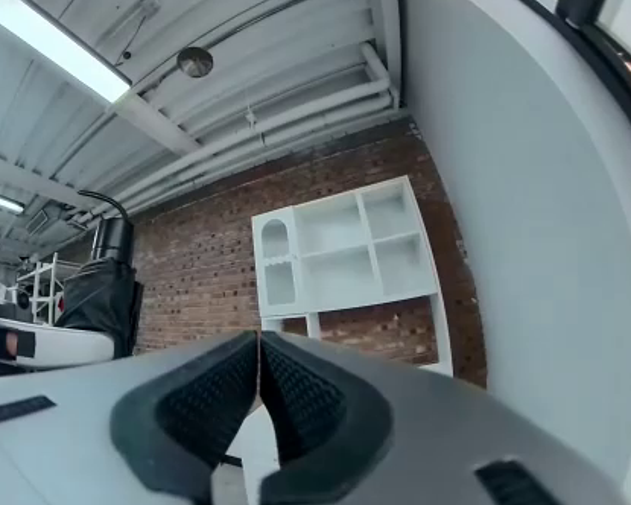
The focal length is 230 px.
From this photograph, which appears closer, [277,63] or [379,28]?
[379,28]

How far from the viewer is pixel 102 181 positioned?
6.454 ft

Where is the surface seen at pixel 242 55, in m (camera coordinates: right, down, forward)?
(-0.436, -1.329, 1.165)

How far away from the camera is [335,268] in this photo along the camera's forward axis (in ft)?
4.966

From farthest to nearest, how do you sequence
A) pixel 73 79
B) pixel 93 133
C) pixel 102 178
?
1. pixel 102 178
2. pixel 93 133
3. pixel 73 79

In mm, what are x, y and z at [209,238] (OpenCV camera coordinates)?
(-939, -115, 1894)

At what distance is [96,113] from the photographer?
1.141 meters

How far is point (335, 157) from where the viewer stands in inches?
67.99

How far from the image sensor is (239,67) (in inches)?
49.20

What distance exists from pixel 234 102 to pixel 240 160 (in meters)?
0.493

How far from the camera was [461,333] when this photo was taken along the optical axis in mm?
1349

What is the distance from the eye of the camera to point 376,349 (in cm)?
144.9

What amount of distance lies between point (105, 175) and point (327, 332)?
2.890 m

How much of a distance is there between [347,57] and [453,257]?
1.572 meters

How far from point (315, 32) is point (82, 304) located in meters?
1.796

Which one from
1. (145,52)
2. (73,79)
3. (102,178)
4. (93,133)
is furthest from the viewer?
(102,178)

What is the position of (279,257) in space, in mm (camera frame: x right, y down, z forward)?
(-214, 34, 1358)

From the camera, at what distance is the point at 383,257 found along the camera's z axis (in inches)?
57.31

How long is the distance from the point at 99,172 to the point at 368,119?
2.874 m

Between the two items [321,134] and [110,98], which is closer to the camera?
[110,98]

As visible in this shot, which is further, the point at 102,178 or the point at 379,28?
the point at 102,178

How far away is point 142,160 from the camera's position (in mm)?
1858

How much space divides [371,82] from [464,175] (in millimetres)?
783
